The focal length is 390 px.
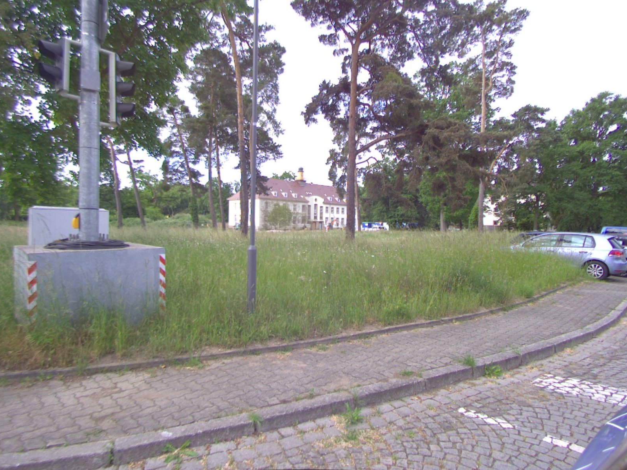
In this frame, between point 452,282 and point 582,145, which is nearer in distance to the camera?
point 452,282

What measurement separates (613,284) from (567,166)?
67.2 meters

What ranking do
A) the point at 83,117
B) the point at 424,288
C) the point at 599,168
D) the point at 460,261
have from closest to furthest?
1. the point at 83,117
2. the point at 424,288
3. the point at 460,261
4. the point at 599,168

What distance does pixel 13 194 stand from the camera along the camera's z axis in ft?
51.3

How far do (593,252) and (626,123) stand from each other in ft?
251

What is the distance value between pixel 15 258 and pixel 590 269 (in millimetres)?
14164

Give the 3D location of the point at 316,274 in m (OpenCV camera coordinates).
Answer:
(0.05, 0.61, 6.34)

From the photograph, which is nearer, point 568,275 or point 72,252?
point 72,252

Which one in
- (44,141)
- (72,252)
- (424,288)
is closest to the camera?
(72,252)

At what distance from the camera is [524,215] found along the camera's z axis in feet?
252

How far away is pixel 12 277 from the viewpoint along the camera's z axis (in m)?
3.91

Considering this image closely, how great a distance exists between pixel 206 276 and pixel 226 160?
52221 millimetres

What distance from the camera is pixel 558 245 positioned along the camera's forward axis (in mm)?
11657

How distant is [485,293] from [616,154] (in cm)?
7935

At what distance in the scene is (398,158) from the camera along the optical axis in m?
20.4

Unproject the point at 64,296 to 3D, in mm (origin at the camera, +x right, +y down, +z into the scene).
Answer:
(-2612, 618, 4033)

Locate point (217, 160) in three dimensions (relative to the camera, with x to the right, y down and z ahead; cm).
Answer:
(-1267, -948, 5090)

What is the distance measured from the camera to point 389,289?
21.2 ft

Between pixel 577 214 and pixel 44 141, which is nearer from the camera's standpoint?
pixel 44 141

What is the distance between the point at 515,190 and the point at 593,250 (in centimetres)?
5145

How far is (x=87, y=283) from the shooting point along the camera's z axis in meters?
4.09

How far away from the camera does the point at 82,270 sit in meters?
4.18

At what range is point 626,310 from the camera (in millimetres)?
7427
